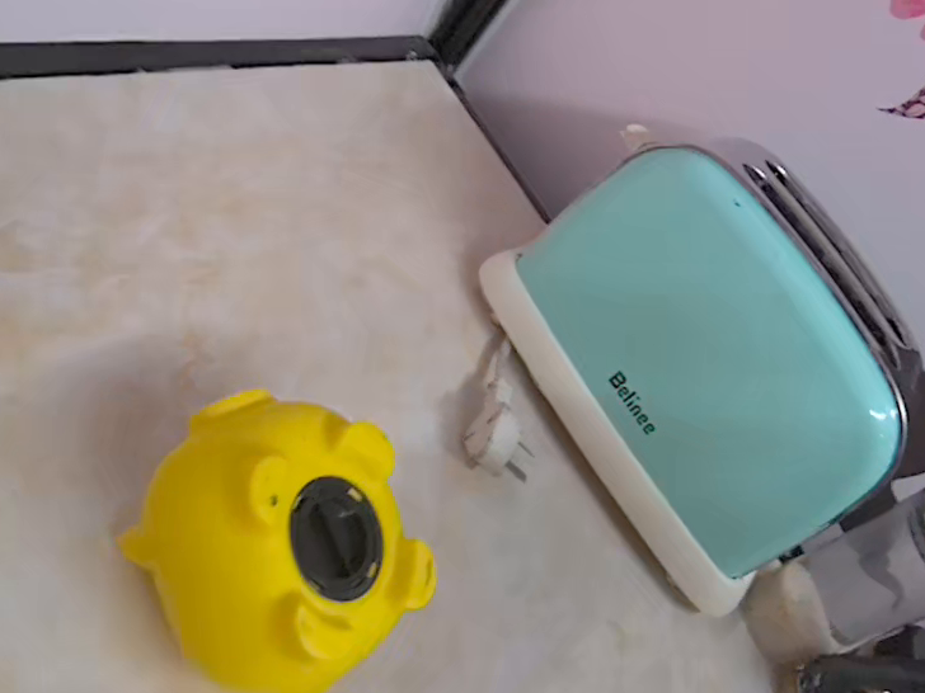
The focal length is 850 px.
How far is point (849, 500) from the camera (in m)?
0.521
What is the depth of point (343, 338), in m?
0.527
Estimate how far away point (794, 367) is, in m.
0.514
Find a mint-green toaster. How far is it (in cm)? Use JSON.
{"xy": [705, 329], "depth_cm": 53.5}
